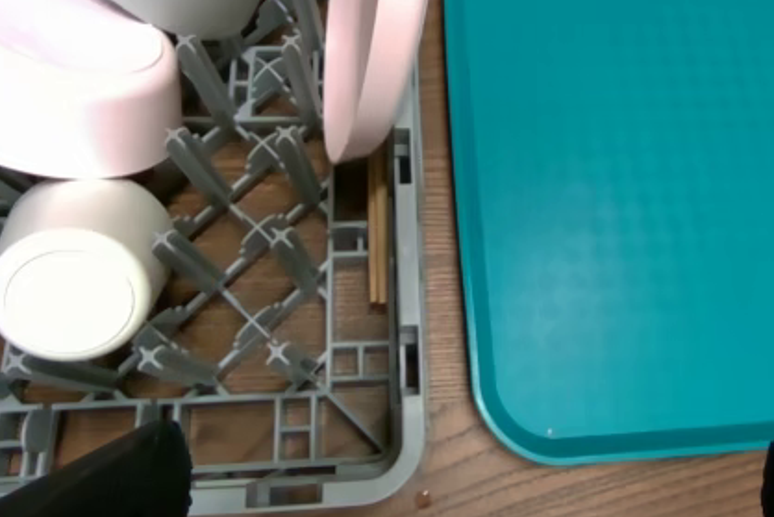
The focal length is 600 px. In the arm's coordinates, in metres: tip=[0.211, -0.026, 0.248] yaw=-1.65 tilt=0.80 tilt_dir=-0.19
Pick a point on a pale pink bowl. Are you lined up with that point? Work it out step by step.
Pale pink bowl: pixel (43, 75)
Where the gripper would land if lowered vertically: (424, 452)
Offset right in the image ≈ -0.176 m
Offset up in the image ≈ 0.155 m
Image right, in the arm's axes = (cos(yaw), sin(yaw)) = (cos(-1.65), sin(-1.65)) = (-0.079, -0.997)
Image up, in the arm's axes = (-sin(yaw), cos(yaw)) = (0.997, -0.079)
Move = offset right × image right + offset up × image up = -0.176 × (-0.079, -0.997) + 0.155 × (0.997, -0.079) = (0.168, 0.163) m
New position = tip + move = (0.211, -0.026) + (0.168, 0.163) = (0.379, 0.137) m
Distance to move = √(0.168² + 0.163²) = 0.234 m
Lined up (within 0.02 m)? 0.234 ≥ 0.02, so no
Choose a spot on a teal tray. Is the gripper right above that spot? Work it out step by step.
Teal tray: pixel (702, 310)
Where the gripper would land if lowered vertically: (424, 452)
Offset right in the image ≈ 0.172 m
Offset up in the image ≈ 0.085 m
Image right, in the arm's axes = (cos(yaw), sin(yaw)) = (cos(-1.65), sin(-1.65)) = (-0.079, -0.997)
Image up, in the arm's axes = (-sin(yaw), cos(yaw)) = (0.997, -0.079)
Move = offset right × image right + offset up × image up = 0.172 × (-0.079, -0.997) + 0.085 × (0.997, -0.079) = (0.071, -0.178) m
New position = tip + move = (0.211, -0.026) + (0.071, -0.178) = (0.282, -0.204) m
Distance to move = √(0.071² + (-0.178)²) = 0.192 m
Lined up (within 0.02 m)? 0.192 ≥ 0.02, so no
